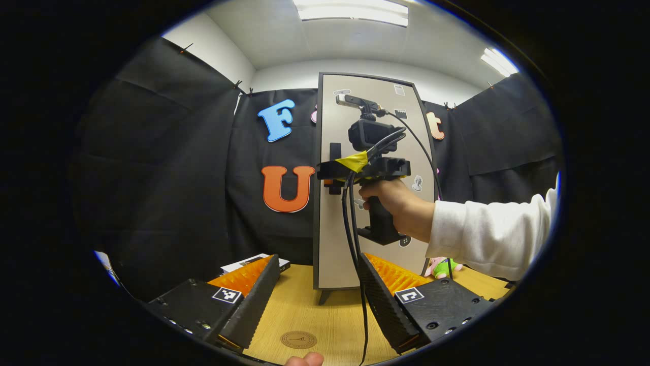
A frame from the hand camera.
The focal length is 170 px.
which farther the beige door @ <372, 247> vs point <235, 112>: point <235, 112>
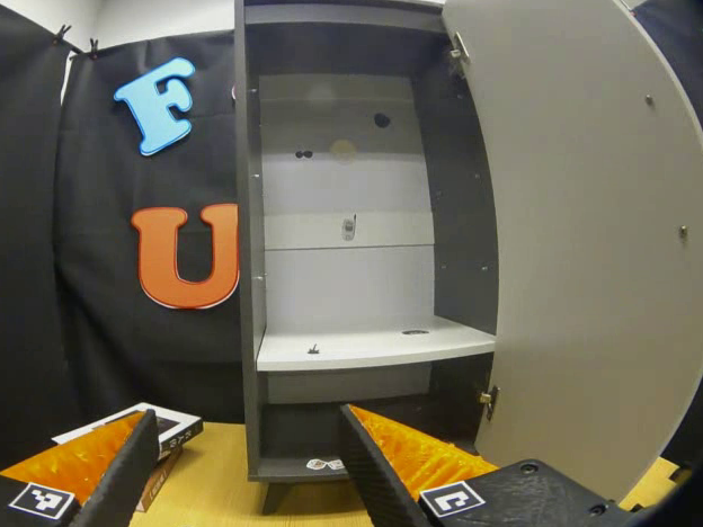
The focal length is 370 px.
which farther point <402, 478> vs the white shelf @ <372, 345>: white shelf @ <372, 345>
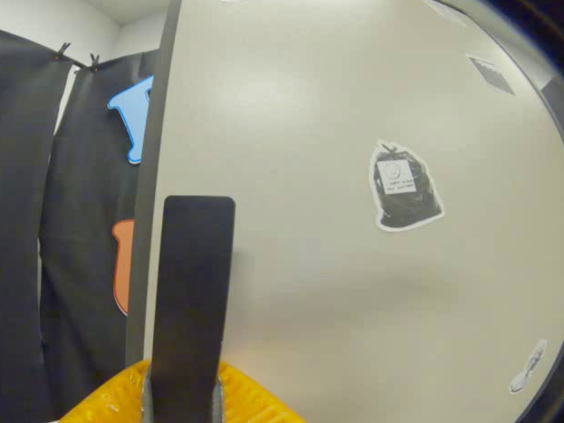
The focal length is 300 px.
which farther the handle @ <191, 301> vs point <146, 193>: point <146, 193>
